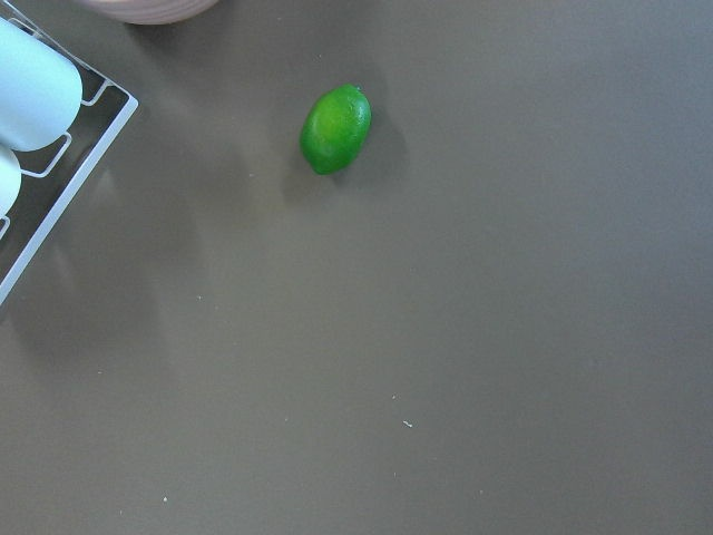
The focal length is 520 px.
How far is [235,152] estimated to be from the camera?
0.441 meters

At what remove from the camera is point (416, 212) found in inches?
17.06

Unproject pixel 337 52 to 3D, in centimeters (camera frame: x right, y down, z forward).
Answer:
(-1.7, -18.7, 44.5)

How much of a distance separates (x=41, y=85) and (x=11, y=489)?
329 mm

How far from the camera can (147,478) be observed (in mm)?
426

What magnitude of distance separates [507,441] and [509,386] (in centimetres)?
4.5

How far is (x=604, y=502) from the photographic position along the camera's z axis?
0.416 meters

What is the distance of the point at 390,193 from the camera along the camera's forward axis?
43.5 centimetres

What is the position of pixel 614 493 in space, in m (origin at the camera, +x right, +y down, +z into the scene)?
(0.208, 0.181, 0.417)

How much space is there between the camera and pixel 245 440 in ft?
1.397

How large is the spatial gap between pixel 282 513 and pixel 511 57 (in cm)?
42.6

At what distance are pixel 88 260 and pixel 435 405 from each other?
1.034ft

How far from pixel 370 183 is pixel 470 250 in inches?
3.97

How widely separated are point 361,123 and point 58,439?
0.361m

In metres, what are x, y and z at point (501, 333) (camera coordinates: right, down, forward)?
(0.120, 0.053, 0.425)

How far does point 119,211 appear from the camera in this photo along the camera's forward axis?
0.440m

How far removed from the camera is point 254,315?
16.98 inches

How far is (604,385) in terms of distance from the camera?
421mm
